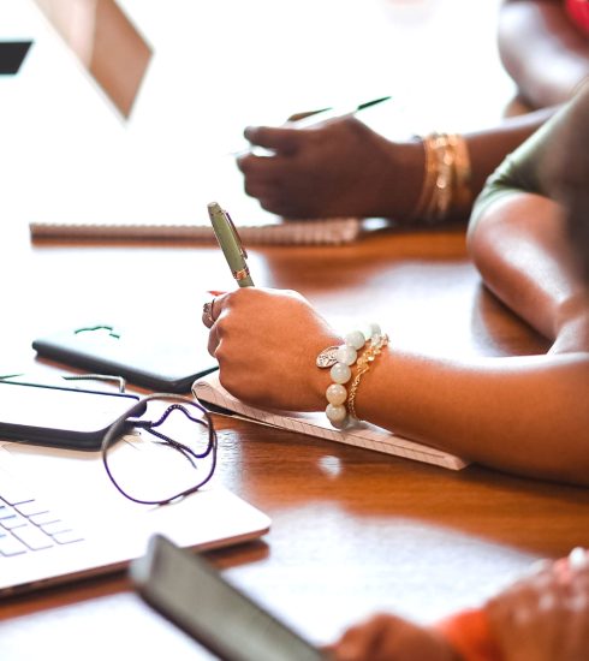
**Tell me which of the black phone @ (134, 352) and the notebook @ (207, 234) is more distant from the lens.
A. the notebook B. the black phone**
A. the notebook

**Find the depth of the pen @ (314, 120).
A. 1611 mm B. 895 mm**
A. 1611 mm

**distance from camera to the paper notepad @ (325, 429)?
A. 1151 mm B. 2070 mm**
A. 1151 mm

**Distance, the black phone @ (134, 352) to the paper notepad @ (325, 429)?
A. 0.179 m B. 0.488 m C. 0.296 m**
A. 0.179 m

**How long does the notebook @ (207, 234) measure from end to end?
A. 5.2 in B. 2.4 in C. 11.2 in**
C. 11.2 in

